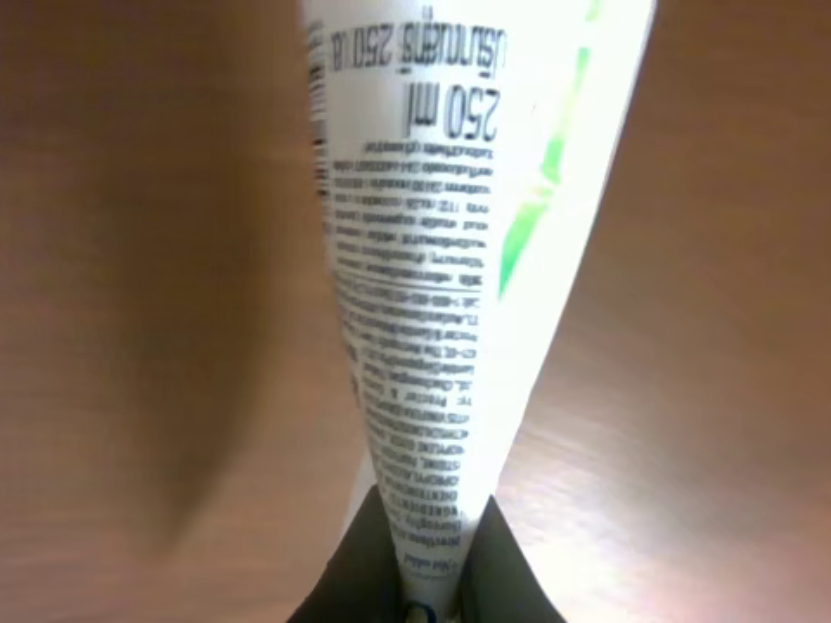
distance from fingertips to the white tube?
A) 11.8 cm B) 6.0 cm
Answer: B)
